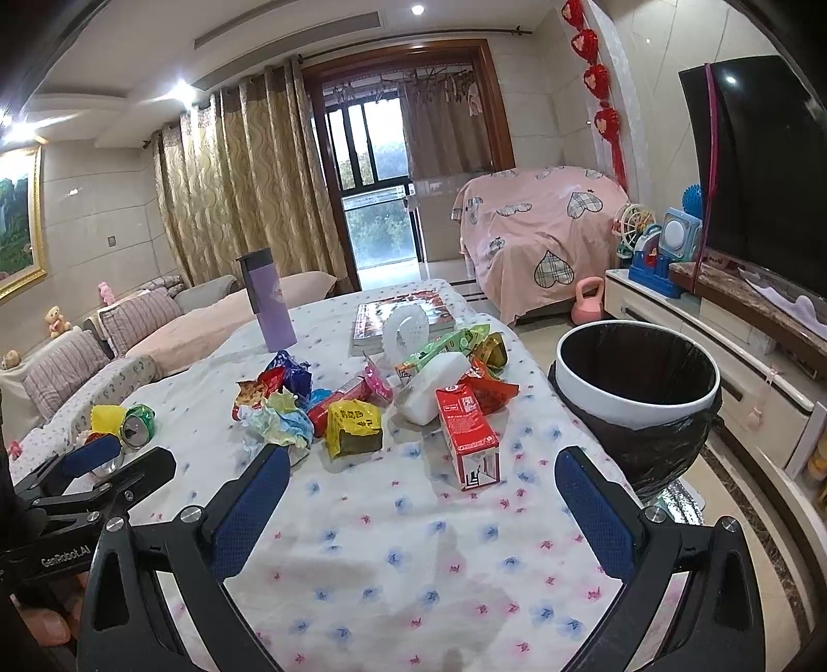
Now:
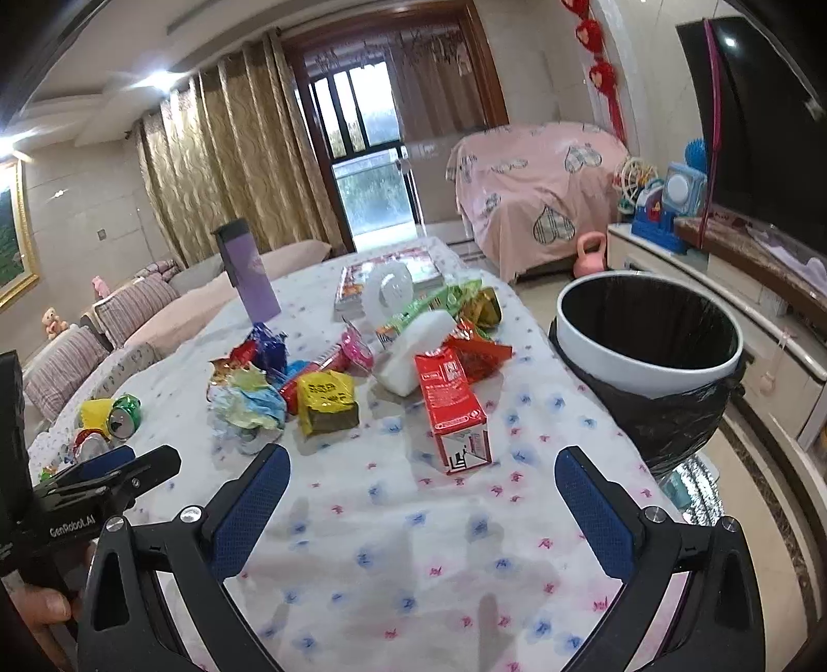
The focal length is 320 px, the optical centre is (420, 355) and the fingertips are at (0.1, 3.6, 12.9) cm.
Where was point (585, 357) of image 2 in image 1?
[579, 395]
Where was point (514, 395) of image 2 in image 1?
[518, 427]
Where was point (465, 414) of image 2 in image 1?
[481, 439]
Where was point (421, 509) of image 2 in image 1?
[441, 519]
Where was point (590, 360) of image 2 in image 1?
[583, 398]
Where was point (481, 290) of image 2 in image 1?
[490, 335]
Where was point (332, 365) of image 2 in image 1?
[355, 395]
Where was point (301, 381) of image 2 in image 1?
[330, 407]
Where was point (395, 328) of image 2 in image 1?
[414, 366]
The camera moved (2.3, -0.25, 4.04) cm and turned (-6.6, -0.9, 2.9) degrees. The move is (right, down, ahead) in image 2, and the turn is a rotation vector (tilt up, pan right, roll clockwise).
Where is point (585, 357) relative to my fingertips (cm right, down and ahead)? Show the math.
Match in image 1: (579, 395)
Lens distortion: small
Without the rotation = (579, 395) rotated by (6.6, 0.9, -2.9) degrees = (585, 350)
Parallax in y = 350 - 357 = -7 px, too small to triangulate
Estimated depth ≈ 22.8 cm
Right of the camera ≈ 13.0 cm
Down from the camera ≈ 0.2 cm
Offset = (right, down, depth) - fingertips = (13.0, 0.2, 22.8) - (0.1, 3.6, 12.9) = (12.9, -3.4, 9.9) cm
Would closing now pinch that exact spot? no
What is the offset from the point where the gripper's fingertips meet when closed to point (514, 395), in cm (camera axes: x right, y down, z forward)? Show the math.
Match in image 1: (518, 427)
Lens distortion: too large to triangulate
Estimated depth ≈ 24.7 cm
Right of the camera ≈ 7.5 cm
Down from the camera ≈ 3.3 cm
Offset = (right, down, depth) - fingertips = (7.5, 3.3, 24.7) - (0.1, 3.6, 12.9) = (7.4, -0.3, 11.8) cm
Would closing now pinch that exact spot? no
